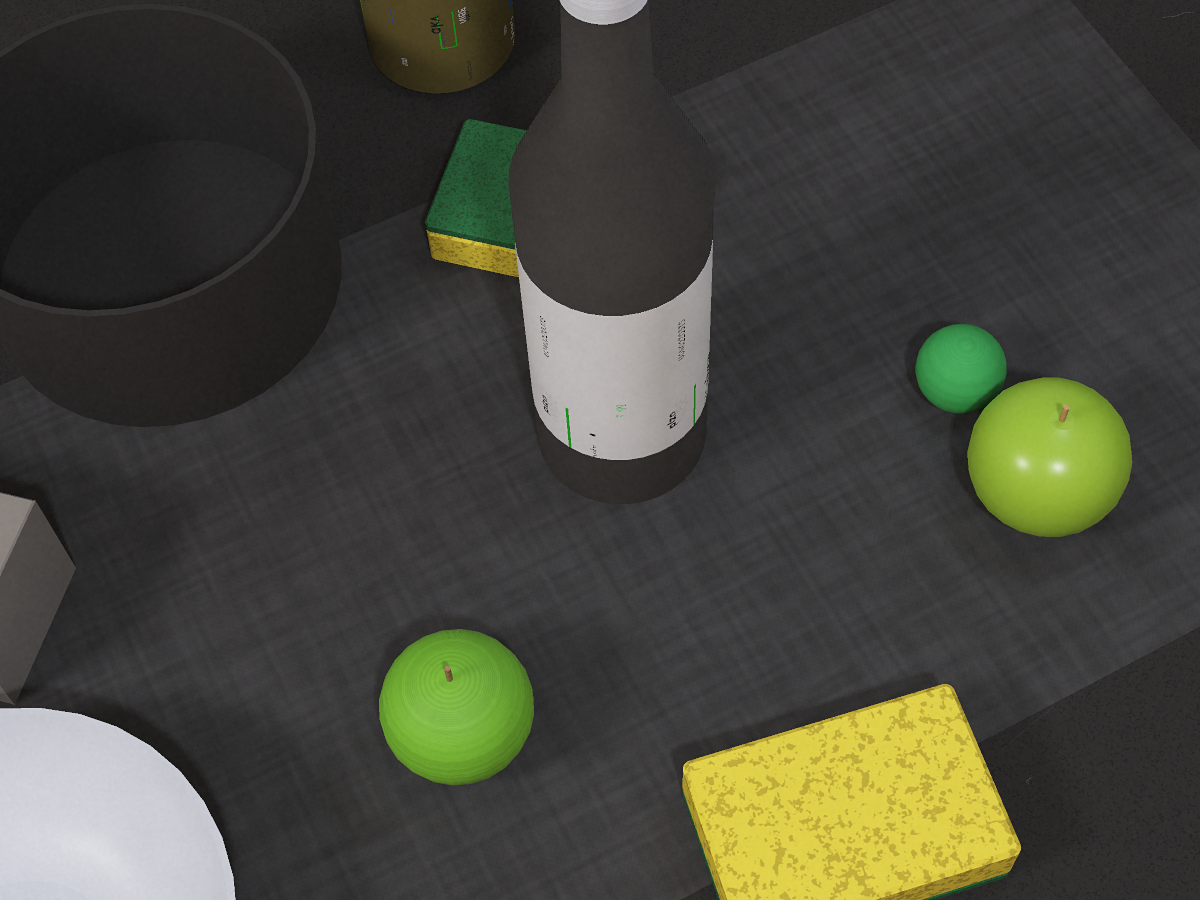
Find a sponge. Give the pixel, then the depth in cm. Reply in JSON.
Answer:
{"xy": [854, 808], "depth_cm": 75.3}

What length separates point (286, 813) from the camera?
792mm

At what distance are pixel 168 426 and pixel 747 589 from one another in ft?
0.897

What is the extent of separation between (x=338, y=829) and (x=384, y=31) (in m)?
0.387

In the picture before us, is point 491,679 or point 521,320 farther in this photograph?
point 521,320

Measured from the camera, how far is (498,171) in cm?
91.4

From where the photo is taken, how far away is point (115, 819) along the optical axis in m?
0.775

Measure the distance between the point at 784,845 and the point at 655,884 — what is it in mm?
59

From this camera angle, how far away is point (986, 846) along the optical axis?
2.441 ft

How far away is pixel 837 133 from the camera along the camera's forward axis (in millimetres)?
955

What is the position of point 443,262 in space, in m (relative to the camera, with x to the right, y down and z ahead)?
(-0.074, -0.089, 0.925)

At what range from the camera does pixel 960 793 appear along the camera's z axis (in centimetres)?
75.5

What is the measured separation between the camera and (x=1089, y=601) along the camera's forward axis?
32.58 inches

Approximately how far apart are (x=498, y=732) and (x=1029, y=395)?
0.856 ft

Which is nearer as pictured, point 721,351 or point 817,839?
point 817,839

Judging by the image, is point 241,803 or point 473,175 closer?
point 241,803

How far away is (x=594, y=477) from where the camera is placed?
33.07 inches

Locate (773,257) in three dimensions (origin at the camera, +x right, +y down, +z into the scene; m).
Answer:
(0.082, -0.091, 0.920)
